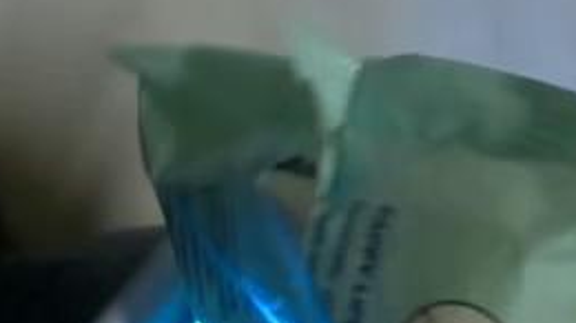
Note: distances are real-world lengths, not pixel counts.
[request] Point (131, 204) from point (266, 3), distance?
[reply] Approx. 68 mm
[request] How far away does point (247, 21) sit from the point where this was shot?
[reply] Approx. 176 mm
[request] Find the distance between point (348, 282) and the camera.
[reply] Approx. 69 mm
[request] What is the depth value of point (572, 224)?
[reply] Approx. 64 mm
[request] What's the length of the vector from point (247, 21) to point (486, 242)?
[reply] Approx. 122 mm
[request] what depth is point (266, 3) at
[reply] Approx. 173 mm
